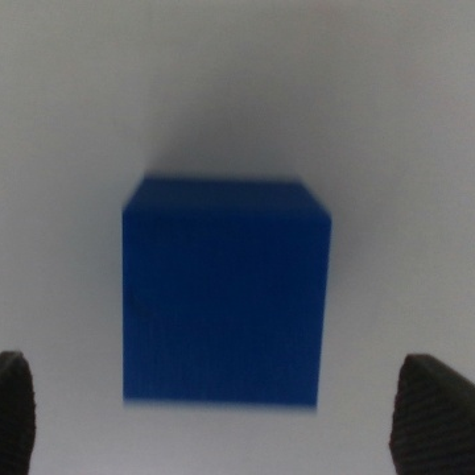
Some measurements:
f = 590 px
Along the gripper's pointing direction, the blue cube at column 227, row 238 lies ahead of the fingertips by 1.2 in.
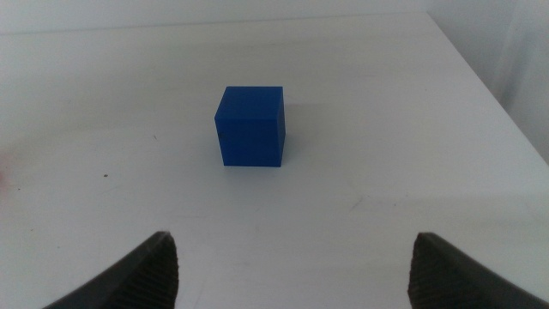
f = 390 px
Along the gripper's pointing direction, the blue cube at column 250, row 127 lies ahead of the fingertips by 7.9 in.
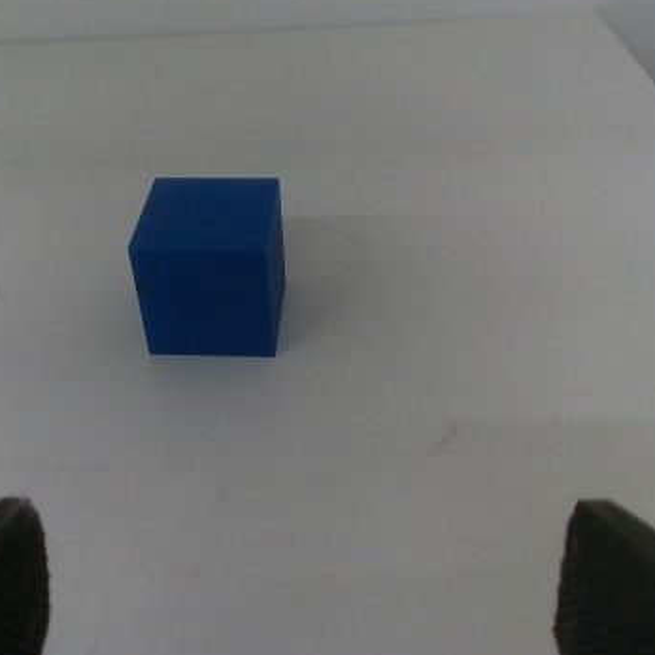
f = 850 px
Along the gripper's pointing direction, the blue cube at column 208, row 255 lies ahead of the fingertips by 7.7 in.
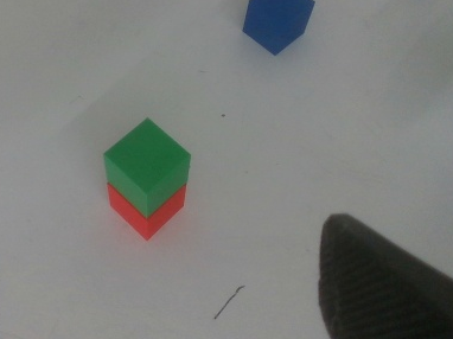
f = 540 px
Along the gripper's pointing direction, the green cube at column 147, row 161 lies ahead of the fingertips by 10.7 in.
